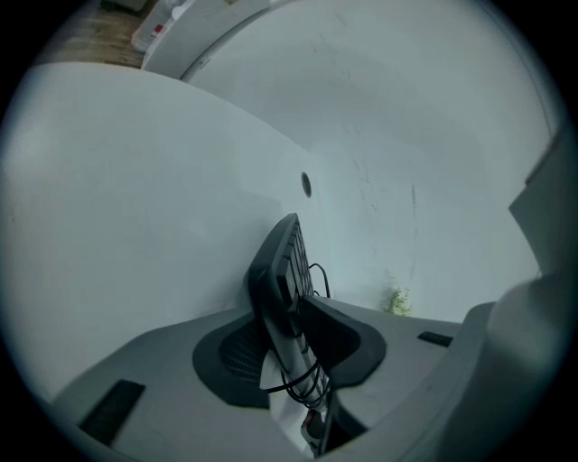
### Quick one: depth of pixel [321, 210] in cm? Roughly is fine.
46

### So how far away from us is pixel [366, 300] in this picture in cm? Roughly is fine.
50

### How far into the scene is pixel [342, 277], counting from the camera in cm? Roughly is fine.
52

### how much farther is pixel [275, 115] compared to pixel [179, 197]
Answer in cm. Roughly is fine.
32

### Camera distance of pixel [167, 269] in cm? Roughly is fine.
7

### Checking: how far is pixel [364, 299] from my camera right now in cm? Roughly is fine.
51

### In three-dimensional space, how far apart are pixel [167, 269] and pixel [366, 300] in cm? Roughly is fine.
65

